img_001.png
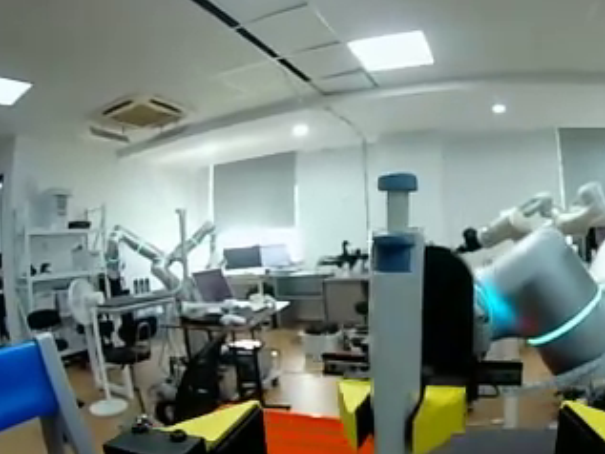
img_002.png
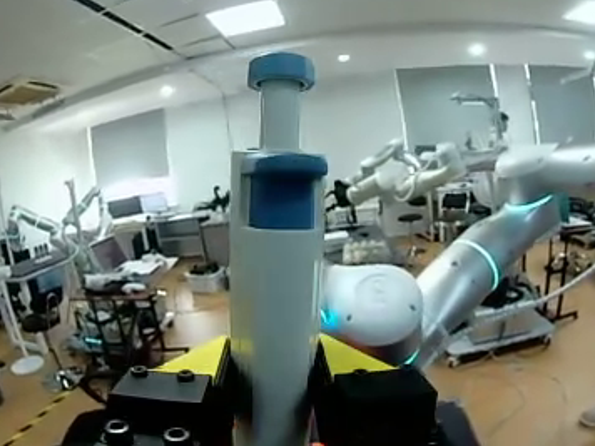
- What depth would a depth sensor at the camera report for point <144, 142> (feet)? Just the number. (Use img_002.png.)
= 17.5
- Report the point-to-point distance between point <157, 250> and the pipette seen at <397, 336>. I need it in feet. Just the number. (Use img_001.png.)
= 9.6
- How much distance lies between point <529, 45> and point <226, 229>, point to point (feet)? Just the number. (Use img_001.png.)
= 16.7
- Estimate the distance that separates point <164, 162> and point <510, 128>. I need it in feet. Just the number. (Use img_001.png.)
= 16.7
